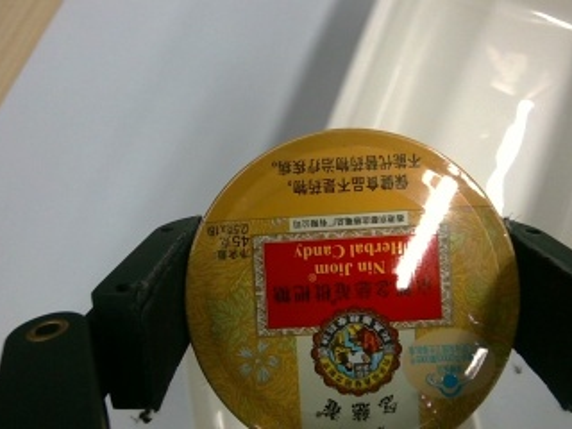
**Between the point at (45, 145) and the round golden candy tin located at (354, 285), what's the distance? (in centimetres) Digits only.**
31.3

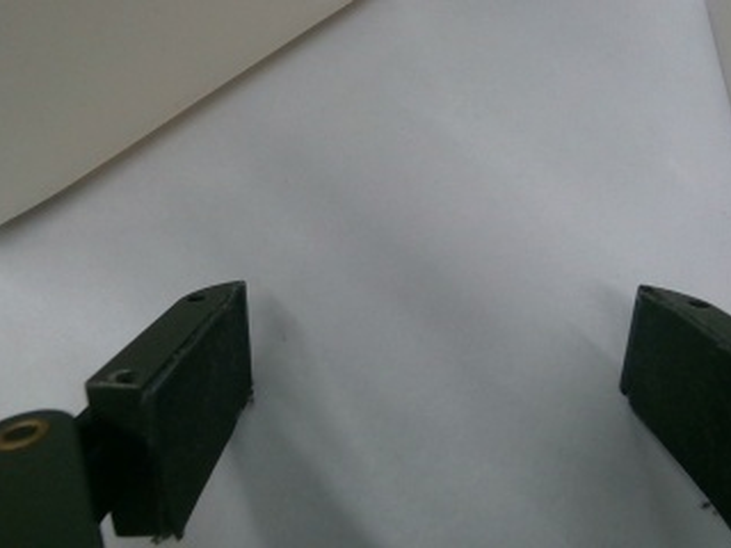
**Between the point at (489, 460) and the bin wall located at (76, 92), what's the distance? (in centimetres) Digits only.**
11.7

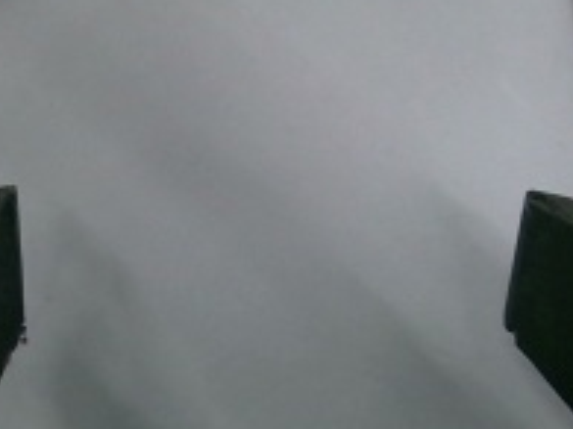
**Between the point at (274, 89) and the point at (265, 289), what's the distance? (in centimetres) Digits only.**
4.6

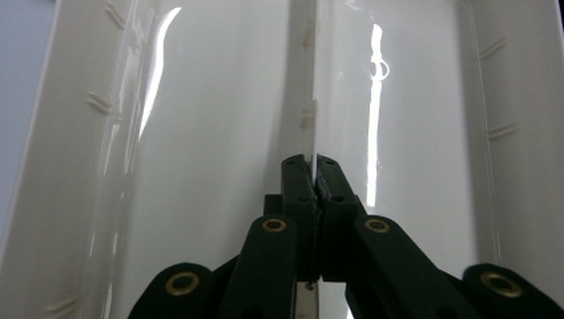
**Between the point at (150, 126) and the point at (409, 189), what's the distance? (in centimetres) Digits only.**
17.5

